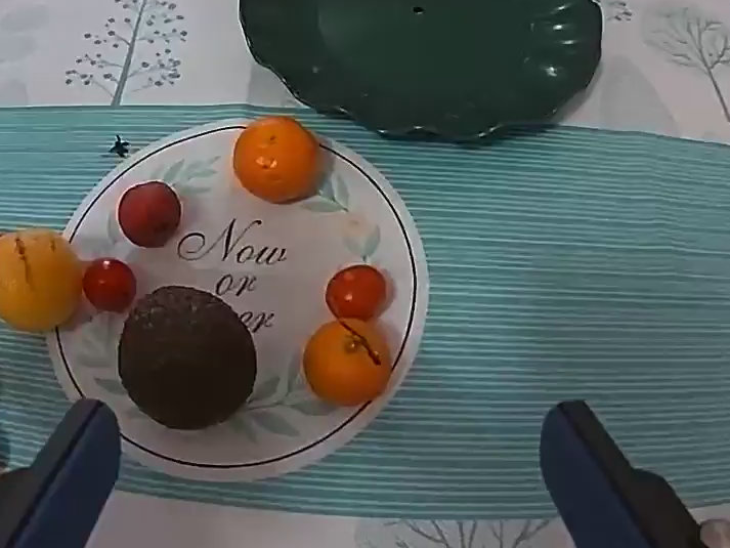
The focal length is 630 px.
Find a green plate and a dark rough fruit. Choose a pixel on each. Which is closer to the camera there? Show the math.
Green plate: at (416, 14), depth ≈ 40.1 cm
Dark rough fruit: at (187, 362), depth ≈ 24.5 cm
Depths: 24.5 < 40.1
Answer: dark rough fruit
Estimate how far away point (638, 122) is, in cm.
36.6
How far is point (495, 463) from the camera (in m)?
0.273
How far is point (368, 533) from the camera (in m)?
0.260
